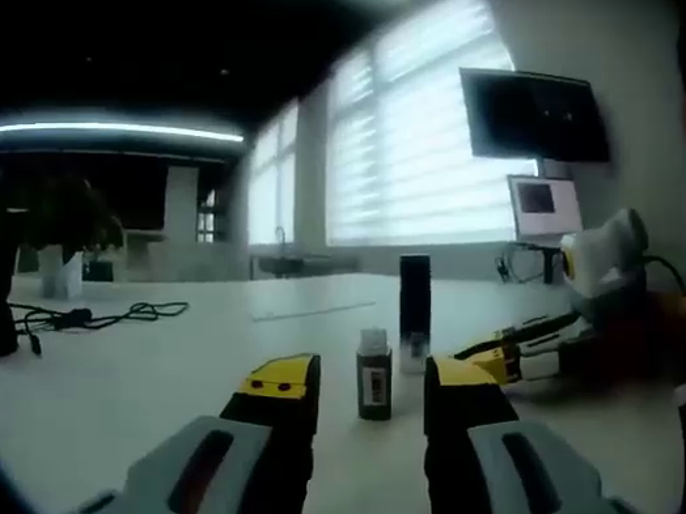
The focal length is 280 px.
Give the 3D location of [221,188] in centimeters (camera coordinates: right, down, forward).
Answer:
(-229.6, -124.6, 478.5)

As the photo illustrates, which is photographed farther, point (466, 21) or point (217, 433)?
point (466, 21)

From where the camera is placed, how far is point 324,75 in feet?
7.900

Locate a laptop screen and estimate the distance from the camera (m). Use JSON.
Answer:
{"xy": [542, 205], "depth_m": 0.838}

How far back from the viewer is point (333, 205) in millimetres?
2313

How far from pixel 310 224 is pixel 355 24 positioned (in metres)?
2.058

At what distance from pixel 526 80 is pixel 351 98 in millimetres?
1633

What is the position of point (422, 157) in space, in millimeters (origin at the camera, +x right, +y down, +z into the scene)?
(479, -603, 1569)

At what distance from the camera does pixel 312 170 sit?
2563 mm

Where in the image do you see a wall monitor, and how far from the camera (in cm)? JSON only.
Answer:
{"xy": [533, 115], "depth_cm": 74.9}

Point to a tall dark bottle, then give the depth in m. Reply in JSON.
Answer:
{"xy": [416, 302], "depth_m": 0.257}

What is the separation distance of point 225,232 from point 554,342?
5.053 metres

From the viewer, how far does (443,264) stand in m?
1.489

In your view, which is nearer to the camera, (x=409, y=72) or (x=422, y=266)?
(x=422, y=266)

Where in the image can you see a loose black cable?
(73, 315)

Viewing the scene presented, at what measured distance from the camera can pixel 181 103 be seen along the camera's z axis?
2.636 m

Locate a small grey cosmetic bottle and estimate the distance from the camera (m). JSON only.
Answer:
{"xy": [375, 377], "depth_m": 0.185}

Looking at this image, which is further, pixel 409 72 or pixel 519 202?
pixel 409 72

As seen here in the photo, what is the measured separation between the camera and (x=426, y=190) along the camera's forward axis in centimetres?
156.7

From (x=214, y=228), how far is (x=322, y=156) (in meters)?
3.250

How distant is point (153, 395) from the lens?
0.211 meters

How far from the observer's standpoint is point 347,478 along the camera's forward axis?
129 millimetres
